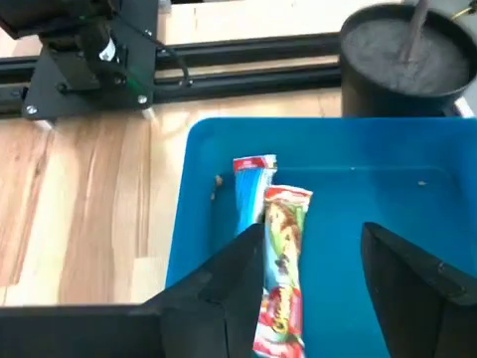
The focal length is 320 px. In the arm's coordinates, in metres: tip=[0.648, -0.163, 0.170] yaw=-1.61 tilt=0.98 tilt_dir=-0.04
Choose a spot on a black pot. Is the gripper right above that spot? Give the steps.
Black pot: pixel (411, 60)
Where the gripper would land: (297, 323)
Error right in the picture ≈ 0.098 m
Error up in the picture ≈ 0.189 m
Picture right, in the arm's axes = (cos(yaw), sin(yaw)) = (cos(-1.61), sin(-1.61)) = (-0.039, -0.999)
Picture up, in the arm's axes = (-sin(yaw), cos(yaw)) = (0.999, -0.039)
Move = error right × picture right + error up × picture up = 0.098 × (-0.039, -0.999) + 0.189 × (0.999, -0.039) = (0.185, -0.105) m
New position = tip + move = (0.648, -0.163) + (0.185, -0.105) = (0.833, -0.268) m
Distance to move = √(0.185² + (-0.105)²) = 0.213 m
Lined up (within 0.02 m)? 0.213 ≥ 0.02, so no
